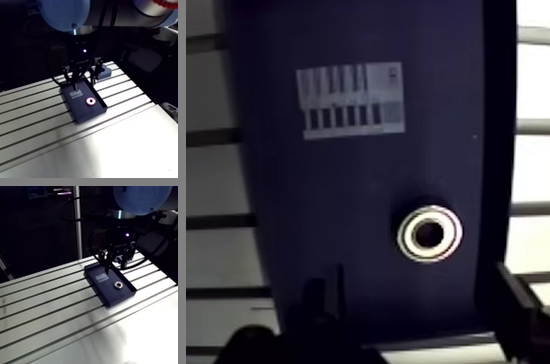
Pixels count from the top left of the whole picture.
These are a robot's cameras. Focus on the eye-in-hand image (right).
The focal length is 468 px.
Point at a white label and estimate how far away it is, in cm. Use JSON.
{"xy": [350, 101], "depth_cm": 21.9}
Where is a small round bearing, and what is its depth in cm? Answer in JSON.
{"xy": [429, 232], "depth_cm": 25.2}
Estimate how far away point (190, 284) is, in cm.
28.0
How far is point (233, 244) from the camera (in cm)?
26.7
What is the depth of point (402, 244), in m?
0.248
